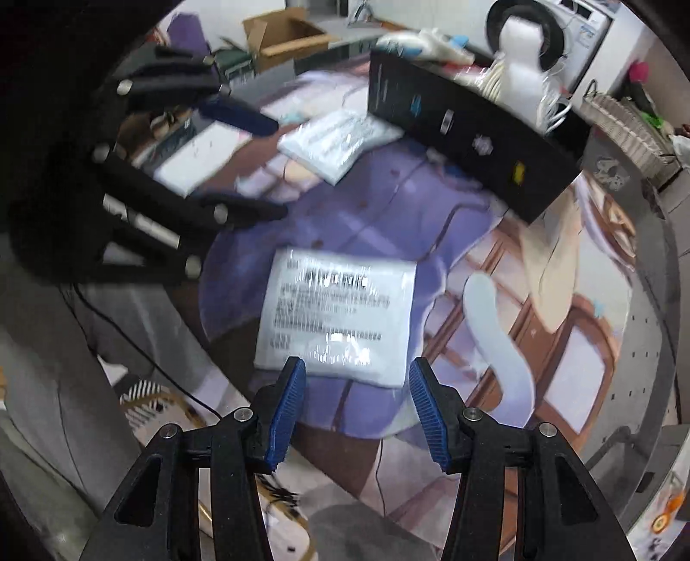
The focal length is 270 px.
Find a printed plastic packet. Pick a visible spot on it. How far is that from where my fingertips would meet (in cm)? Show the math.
Where the fingertips would meet: pixel (359, 372), depth ≈ 12.9 cm
Printed plastic packet: pixel (339, 312), depth ≈ 14.5 cm
Forward = object depth - fingertip depth = 14.5 - 12.9 = 1.6 cm
Right of the fingertips ≈ -1.1 cm
Down from the fingertips ≈ -2.9 cm
Distance = √(forward² + right² + down²) = √(1.6² + (-1.1)² + (-2.9)²) = 3.5 cm
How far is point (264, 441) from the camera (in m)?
0.067
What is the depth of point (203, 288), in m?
0.151
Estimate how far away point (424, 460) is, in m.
0.125
